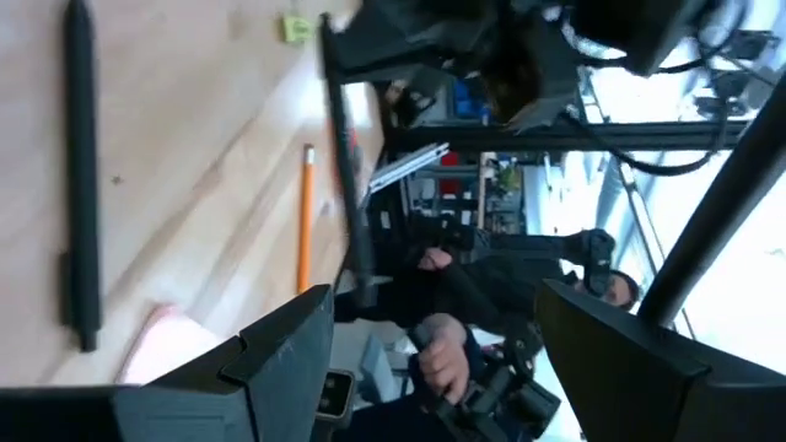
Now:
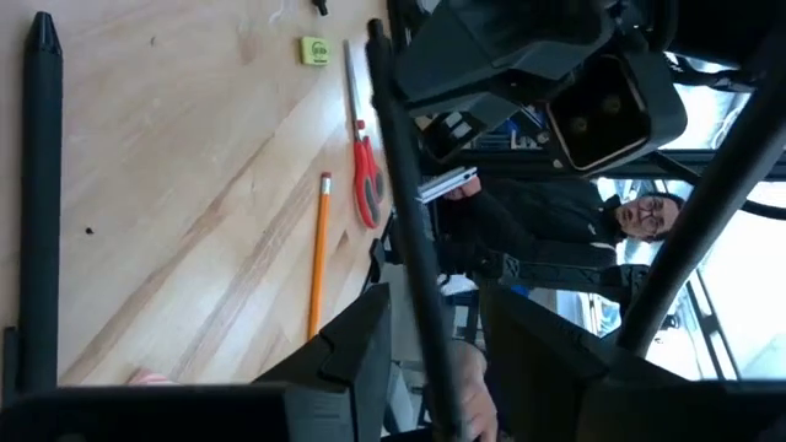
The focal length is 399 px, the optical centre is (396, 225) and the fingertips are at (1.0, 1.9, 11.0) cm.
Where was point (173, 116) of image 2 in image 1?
[176, 84]
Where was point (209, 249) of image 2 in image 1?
[211, 206]
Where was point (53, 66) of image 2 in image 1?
[86, 37]
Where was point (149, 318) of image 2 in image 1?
[166, 260]
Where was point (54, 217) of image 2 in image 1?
[91, 165]
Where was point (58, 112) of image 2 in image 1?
[91, 75]
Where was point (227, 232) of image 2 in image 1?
[226, 192]
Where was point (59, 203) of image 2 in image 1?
[94, 153]
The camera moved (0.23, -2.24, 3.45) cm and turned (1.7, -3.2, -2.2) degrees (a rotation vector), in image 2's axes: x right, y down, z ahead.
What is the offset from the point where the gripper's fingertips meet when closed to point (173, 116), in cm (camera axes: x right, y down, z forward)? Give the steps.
In image 1: (176, 84)
Lens distortion: small
Without the rotation = (176, 84) rotated by (-1.7, 3.2, 2.2) degrees = (211, 93)
Disparity in x = 211 − 173 = 38 px
Pixels from centre = 211 − 396 = -185 px
Depth = (focal length × move right − pixels from centre × move ahead) ÷ disparity = (399 × 0.23 − (-185) × 3.45) ÷ 38 = (91.77 − (-638.25)) ÷ 38 = 730.02 ÷ 38 = 19.2 cm
Right of the camera = (x − centre x) × depth ÷ focal length = (173 − 396) × 19.2 ÷ 399 = -10.7 cm
Down from the camera = (y − centre y) × depth ÷ focal length = (116 − 225) × 19.2 ÷ 399 = -5.2 cm
Offset = (right, down, depth) − fingertips = (-10.7, -5.2, 19.2) − (1.0, 1.9, 11.0) = (-11.7, -7.1, 8.2) cm
Between the fingers? no
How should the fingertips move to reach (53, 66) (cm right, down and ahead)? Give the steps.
In image 1: (86, 37)
Lens distortion: small
Without the rotation = (86, 37) rotated by (-1.7, 3.2, 2.2) degrees = (131, 48)
Disparity in x = 131 − 53 = 78 px
Pixels from centre = 131 − 396 = -265 px
Depth = (focal length × move right − pixels from centre × move ahead) ÷ disparity = (399 × 0.23 − (-265) × 3.45) ÷ 78 = (91.77 − (-914.25)) ÷ 78 = 1006.02 ÷ 78 = 12.9 cm
Right of the camera = (x − centre x) × depth ÷ focal length = (53 − 396) × 12.9 ÷ 399 = -11.1 cm
Down from the camera = (y − centre y) × depth ÷ focal length = (66 − 225) × 12.9 ÷ 399 = -5.1 cm
Offset = (right, down, depth) − fingertips = (-11.1, -5.1, 12.9) − (1.0, 1.9, 11.0) = (-12.1, -7.0, 1.9) cm
Between the fingers? no
